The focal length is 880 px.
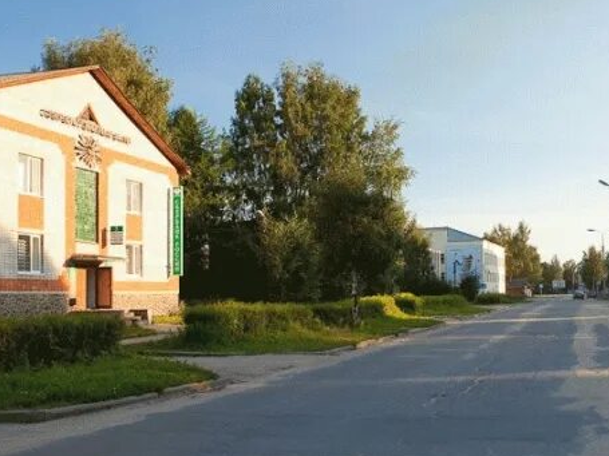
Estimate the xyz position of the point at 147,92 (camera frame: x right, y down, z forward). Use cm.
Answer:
(-898, -781, 5220)

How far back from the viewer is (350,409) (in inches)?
470

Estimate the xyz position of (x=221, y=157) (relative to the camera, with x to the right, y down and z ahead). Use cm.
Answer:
(-525, -453, 5721)

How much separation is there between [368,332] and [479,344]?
644cm

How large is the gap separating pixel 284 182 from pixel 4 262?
26.6m

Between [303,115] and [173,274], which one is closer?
[173,274]

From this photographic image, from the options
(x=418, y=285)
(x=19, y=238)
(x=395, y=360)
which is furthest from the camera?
(x=418, y=285)

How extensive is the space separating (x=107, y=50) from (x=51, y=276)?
70.7 ft

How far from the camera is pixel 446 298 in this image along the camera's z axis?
60302mm

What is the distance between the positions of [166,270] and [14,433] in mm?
31172

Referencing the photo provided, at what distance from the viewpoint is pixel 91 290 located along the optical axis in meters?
37.0

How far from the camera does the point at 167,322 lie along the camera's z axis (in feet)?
123

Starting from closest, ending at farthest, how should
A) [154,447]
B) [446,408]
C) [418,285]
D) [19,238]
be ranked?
[154,447] < [446,408] < [19,238] < [418,285]

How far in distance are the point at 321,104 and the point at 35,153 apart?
2602 cm

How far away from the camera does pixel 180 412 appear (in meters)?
12.3

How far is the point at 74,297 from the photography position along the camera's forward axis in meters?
34.8

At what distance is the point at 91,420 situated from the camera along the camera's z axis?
11885 millimetres

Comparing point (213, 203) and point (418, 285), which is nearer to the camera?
point (213, 203)

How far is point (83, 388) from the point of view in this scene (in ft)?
44.0

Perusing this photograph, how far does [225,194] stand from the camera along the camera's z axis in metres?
56.6

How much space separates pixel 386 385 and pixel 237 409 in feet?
11.2

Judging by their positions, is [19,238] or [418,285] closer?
[19,238]

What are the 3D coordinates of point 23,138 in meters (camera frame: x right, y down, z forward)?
(-9.86, -3.16, 32.33)
